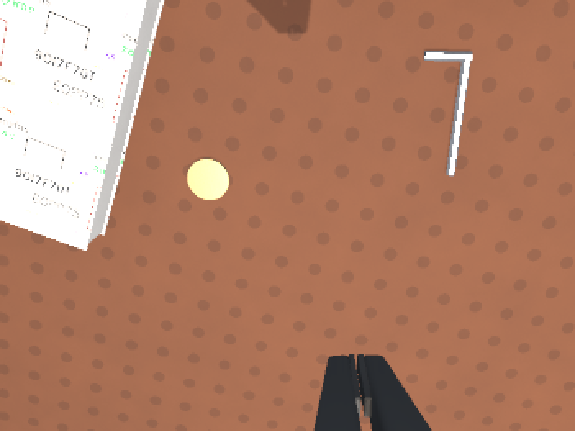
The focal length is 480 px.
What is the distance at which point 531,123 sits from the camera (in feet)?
0.923

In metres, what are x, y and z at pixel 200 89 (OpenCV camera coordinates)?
(-0.049, -0.072, 0.288)

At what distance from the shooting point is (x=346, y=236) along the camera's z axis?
0.310m

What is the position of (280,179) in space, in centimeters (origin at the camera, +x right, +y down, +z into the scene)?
(-0.3, -2.1, 30.1)

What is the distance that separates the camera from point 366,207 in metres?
0.303

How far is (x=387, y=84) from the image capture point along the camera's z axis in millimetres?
280

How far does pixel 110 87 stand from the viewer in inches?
10.39

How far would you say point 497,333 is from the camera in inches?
12.81

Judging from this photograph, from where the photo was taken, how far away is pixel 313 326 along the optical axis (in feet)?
1.091

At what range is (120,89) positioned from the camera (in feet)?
0.865
